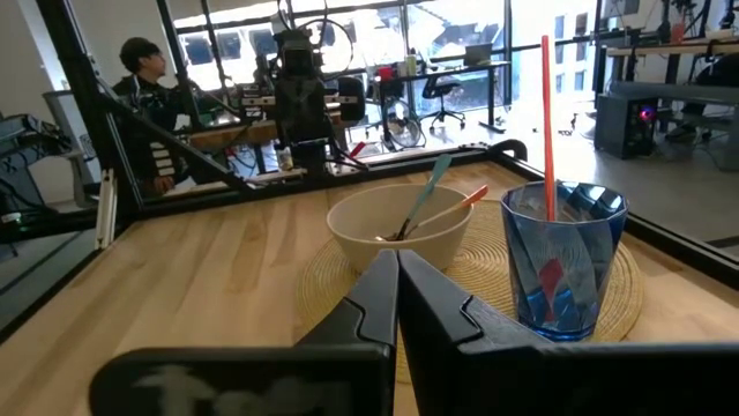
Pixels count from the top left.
(1) Distance from camera to point (125, 332): does it exceed 20 centimeters?
Solution: Yes
(2) Point (340, 212) is it farther from camera than point (605, 19)?
Solution: No
(3) Which one is more in the foreground, point (308, 160) or point (643, 246)?
Solution: Point (643, 246)
(4) Determine the distance from point (125, 332) to point (605, 19).
Solution: 486 centimeters
(5) Estimate the camera's range to point (450, 114).
Solution: 501 centimeters
(6) Distance of point (461, 118) from the lens?
Solution: 499 centimeters
